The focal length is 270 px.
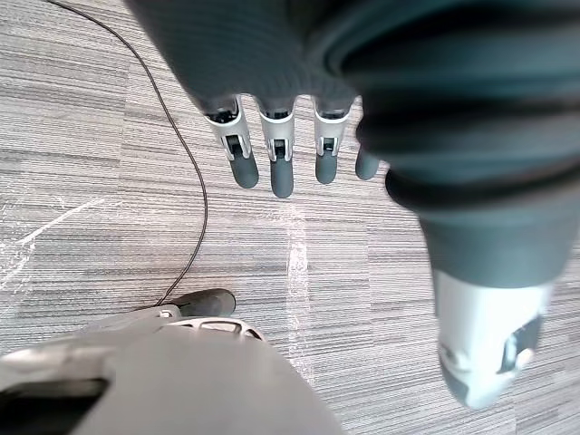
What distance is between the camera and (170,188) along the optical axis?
534 millimetres

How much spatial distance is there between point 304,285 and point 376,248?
0.213 meters

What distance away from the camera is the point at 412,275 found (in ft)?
2.359

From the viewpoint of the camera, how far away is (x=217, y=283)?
0.541m

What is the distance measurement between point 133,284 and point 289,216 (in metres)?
0.327

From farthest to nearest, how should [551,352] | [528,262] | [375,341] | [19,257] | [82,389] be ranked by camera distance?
[551,352] > [375,341] > [19,257] > [82,389] > [528,262]

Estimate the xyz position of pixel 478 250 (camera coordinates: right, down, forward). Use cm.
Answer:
(4.2, 0.6, 6.3)

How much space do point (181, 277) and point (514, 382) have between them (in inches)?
39.44

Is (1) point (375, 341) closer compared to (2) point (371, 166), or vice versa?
(2) point (371, 166)

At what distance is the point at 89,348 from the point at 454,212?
20.0 cm

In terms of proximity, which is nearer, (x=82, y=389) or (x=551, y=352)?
(x=82, y=389)

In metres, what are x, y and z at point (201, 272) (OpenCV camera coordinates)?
(-0.187, 0.092, 0.534)

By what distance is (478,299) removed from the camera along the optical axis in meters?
0.073

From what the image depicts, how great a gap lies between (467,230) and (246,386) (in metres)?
0.144

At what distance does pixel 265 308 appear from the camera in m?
0.570

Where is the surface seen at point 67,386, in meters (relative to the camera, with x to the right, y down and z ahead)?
(-0.112, 0.079, 0.132)

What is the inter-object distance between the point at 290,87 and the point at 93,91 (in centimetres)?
60.2

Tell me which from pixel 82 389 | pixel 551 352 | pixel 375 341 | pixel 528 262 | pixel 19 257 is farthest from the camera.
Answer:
pixel 551 352

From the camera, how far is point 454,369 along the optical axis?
9.5cm

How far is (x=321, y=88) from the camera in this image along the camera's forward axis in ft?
0.263

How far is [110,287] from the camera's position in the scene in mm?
487

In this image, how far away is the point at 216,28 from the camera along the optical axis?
0.197 feet
